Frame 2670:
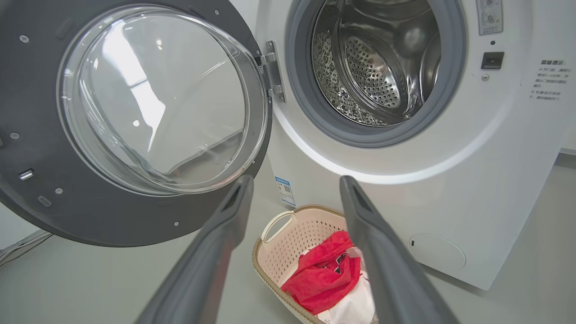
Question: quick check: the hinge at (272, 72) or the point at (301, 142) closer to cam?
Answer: the hinge at (272, 72)

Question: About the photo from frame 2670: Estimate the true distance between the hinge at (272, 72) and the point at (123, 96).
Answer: 295 millimeters

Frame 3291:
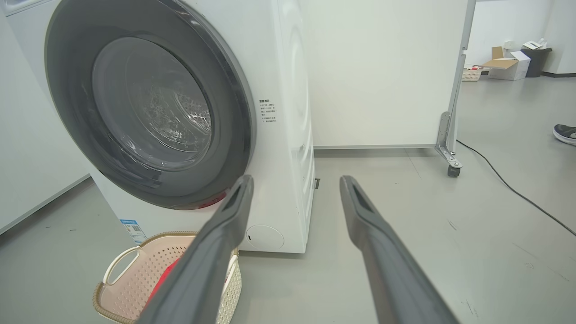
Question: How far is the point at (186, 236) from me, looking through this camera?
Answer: 610 millimeters

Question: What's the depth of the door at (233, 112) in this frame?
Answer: 413 millimeters

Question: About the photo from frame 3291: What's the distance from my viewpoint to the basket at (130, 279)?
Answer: 548 millimeters

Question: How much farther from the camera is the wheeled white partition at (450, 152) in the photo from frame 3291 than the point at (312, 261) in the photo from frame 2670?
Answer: 519 millimeters

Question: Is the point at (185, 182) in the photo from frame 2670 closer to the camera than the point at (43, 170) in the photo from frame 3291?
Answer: yes

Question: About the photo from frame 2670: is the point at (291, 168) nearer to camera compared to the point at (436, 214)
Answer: no

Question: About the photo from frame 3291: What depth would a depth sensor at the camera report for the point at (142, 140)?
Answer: 522 millimeters

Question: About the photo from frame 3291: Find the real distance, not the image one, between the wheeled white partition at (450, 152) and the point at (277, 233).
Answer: 908 millimeters

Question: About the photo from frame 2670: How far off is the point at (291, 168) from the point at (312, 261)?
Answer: 274 millimeters

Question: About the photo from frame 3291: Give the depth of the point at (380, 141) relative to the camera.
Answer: 1122 millimeters

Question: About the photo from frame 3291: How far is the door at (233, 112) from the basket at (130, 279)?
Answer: 510 millimeters

